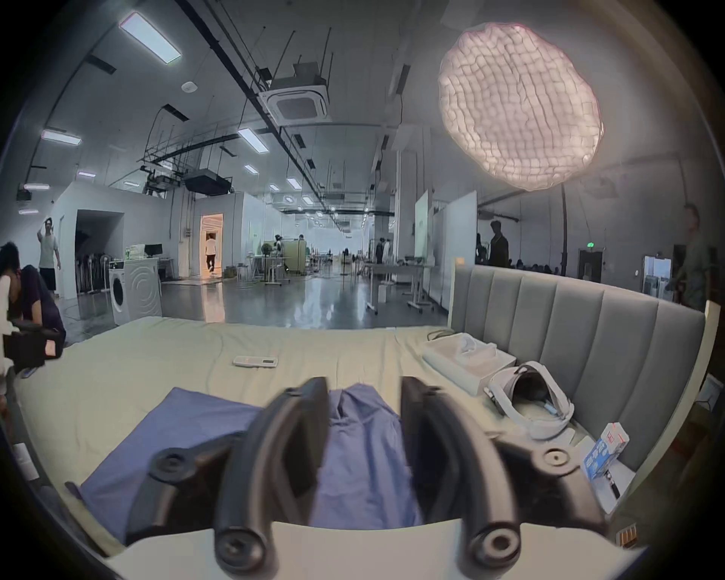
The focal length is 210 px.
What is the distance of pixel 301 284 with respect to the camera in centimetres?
569.0

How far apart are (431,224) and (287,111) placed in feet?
11.156

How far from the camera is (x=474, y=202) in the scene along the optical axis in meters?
2.433

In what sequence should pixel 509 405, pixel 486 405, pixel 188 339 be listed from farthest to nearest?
pixel 188 339
pixel 486 405
pixel 509 405

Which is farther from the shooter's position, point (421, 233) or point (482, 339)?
point (421, 233)

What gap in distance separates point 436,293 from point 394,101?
4.423m

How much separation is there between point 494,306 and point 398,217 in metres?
5.646

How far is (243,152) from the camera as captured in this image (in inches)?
214.88

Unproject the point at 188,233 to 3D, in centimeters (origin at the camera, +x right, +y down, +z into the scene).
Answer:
(-613.3, -200.1, 583.1)

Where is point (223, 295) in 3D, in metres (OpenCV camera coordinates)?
(-3.022, 0.125, 4.073)

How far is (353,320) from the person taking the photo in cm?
299.6

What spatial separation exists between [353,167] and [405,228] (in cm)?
331.0

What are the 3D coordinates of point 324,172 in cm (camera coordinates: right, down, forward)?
(-139.1, -428.1, 703.4)

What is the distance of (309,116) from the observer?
9.472 feet

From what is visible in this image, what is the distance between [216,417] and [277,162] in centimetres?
805.5

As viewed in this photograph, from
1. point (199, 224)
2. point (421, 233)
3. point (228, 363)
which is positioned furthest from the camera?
point (199, 224)

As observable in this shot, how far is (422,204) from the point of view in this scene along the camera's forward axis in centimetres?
410.2

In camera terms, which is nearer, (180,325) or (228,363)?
(228,363)

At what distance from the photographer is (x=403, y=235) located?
5.981 m

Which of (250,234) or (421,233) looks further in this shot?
(250,234)

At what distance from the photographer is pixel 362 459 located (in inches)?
13.17

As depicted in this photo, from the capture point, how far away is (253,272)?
6.238 m

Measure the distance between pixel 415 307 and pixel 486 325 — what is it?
2855mm
